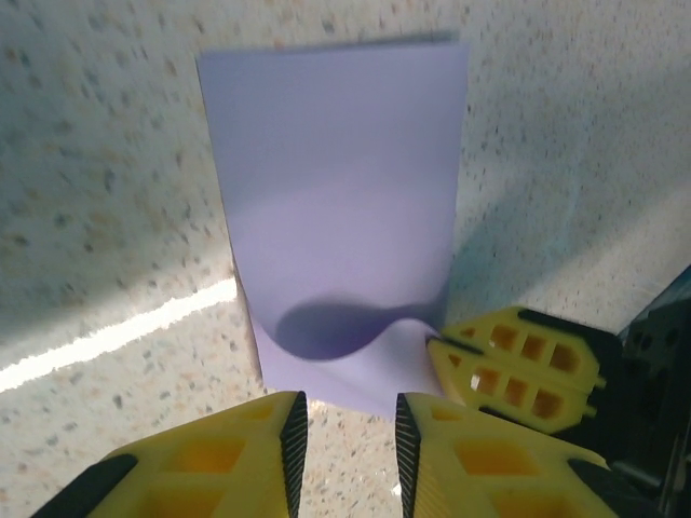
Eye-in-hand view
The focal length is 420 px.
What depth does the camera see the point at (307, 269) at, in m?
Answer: 0.145
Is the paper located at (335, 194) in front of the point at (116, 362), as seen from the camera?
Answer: no
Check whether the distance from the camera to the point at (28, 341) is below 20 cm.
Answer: yes
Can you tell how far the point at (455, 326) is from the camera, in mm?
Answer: 183
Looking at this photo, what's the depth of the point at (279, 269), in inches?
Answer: 5.4
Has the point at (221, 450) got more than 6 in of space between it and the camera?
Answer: no
